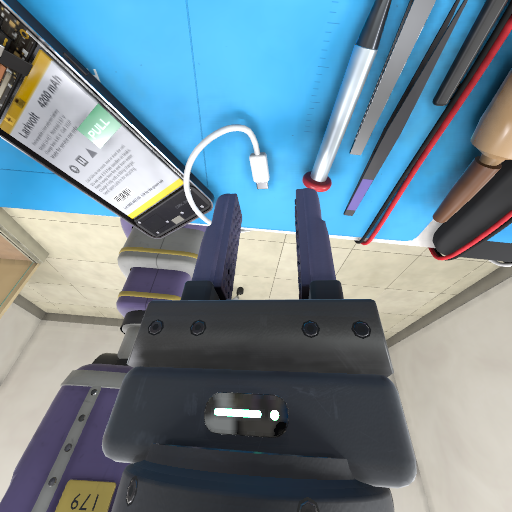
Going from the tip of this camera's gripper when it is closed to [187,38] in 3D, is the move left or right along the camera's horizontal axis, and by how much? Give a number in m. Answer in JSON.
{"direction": "left", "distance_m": 0.037}

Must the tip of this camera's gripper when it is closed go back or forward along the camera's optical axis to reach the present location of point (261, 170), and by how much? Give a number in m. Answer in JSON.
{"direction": "forward", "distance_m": 0.030}

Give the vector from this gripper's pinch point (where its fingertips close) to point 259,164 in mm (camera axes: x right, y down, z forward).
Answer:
(-4, -30, 26)

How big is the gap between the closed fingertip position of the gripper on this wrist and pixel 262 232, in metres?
1.233

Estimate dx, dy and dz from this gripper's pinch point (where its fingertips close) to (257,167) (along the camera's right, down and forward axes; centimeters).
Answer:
(-0.5, -2.9, 2.8)

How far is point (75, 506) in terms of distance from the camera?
12.20 inches

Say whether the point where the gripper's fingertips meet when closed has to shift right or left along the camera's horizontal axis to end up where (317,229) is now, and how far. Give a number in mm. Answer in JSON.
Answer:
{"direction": "right", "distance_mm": 19}

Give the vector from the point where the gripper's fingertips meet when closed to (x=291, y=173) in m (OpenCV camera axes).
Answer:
(0.018, -0.028, 0.037)

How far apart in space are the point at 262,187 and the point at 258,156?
24mm

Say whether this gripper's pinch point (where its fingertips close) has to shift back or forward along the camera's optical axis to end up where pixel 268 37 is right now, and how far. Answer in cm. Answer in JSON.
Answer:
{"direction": "back", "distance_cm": 1.8}

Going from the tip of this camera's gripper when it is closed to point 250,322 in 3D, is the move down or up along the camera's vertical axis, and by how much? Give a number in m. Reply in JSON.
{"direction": "down", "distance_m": 0.046}

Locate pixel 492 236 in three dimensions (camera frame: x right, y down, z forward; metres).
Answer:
(0.176, -0.015, 0.180)

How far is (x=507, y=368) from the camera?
4.582ft

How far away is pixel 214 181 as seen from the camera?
17.3 cm

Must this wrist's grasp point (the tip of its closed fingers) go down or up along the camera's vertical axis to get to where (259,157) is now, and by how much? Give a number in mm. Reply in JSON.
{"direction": "up", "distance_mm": 33}

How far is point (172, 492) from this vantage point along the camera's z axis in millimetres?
40

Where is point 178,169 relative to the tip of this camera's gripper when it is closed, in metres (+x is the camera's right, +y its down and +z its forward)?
(-0.056, -0.029, 0.030)

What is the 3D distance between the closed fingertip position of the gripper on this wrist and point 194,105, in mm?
69
